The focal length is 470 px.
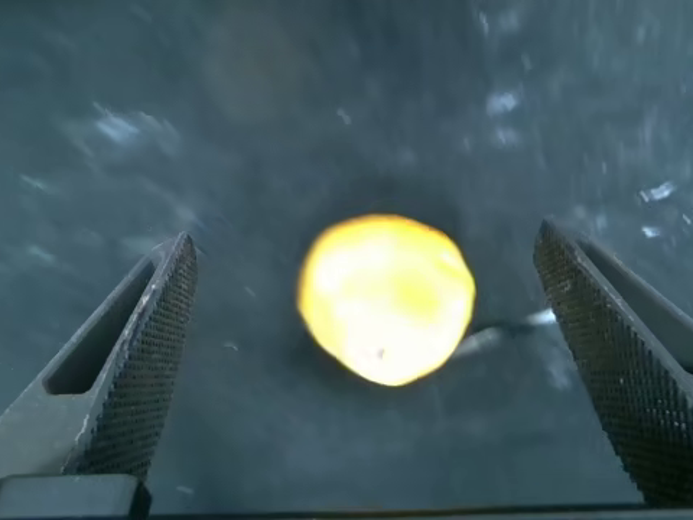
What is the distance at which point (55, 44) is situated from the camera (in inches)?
7.11

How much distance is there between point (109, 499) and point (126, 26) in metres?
0.19

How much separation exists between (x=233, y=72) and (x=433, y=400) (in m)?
0.19

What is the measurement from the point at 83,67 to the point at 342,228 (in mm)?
125

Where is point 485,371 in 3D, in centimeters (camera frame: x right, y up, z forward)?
(7.6, -6.1, 25.8)

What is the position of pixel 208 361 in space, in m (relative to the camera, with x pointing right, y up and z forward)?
(-0.069, -0.051, 0.230)

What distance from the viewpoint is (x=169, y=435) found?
0.778 ft

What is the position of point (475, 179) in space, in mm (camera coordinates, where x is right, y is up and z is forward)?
(62, 39, 227)

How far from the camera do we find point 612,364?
94 mm

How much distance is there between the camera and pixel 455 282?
18.5 cm

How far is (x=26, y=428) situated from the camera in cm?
6.8

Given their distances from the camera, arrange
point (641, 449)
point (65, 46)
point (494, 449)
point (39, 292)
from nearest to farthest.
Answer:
point (641, 449), point (65, 46), point (39, 292), point (494, 449)

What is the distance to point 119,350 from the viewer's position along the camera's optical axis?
0.264ft

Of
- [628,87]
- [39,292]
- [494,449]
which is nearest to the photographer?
[39,292]

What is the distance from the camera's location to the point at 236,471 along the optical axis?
0.821 feet

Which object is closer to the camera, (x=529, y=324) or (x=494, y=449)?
(x=529, y=324)

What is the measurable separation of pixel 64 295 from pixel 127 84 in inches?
3.91

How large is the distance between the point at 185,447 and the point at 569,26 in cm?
27.7

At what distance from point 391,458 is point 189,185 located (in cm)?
18.4

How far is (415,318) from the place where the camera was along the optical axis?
16.2cm

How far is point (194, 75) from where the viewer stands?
0.19m

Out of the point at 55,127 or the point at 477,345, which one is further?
the point at 477,345

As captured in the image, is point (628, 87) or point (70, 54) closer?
point (70, 54)
